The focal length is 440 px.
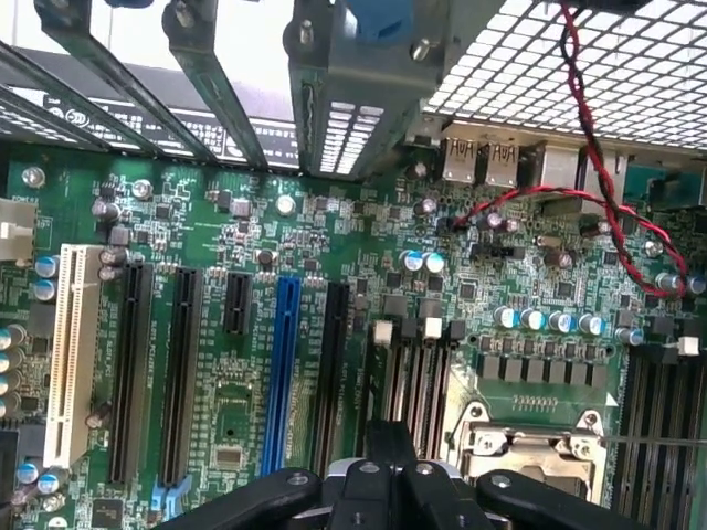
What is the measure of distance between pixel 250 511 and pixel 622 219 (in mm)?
200

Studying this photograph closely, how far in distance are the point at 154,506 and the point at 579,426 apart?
0.622ft

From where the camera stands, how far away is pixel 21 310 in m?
0.174

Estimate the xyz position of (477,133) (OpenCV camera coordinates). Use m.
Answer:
(0.048, -0.052, 0.165)

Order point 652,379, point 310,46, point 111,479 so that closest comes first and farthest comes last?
point 310,46 → point 111,479 → point 652,379

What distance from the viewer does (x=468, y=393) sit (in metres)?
0.197

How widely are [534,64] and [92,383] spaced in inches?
7.71

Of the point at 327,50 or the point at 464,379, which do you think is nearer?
the point at 327,50

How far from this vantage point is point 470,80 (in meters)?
0.123

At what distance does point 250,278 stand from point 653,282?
18.6cm

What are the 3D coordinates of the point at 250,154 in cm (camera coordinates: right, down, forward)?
(-3.7, -4.2, 15.7)

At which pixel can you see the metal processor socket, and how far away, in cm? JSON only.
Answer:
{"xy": [520, 448], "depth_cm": 19.6}

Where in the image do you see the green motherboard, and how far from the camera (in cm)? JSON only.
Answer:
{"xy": [277, 221], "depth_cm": 18.5}

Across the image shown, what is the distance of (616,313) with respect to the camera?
202mm

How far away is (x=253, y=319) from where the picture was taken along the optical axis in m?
0.186

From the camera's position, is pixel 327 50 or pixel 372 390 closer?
pixel 327 50

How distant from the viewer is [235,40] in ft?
0.617

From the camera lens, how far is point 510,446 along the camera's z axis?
19.6cm

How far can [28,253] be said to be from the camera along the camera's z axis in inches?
6.75
